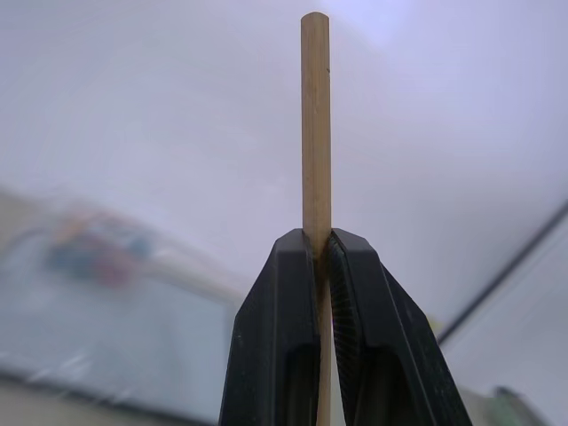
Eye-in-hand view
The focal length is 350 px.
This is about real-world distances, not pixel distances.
### Please compute the straight-line distance between point (536, 272) and point (334, 315).
103 centimetres

### Please compute the straight-line distance between point (323, 216) and point (352, 278).
3 centimetres

### Please compute the straight-line distance between point (355, 310) and point (193, 282).
45 centimetres

### How far does the camera sit from point (323, 216)?
10 centimetres

### Work out how far point (193, 282) is from the camera's viewpoint.
49 centimetres

### Could you estimate how far point (352, 278) is from the camera?
7 centimetres

### What depth would a depth sensor at the camera report for point (355, 310)?
7 centimetres

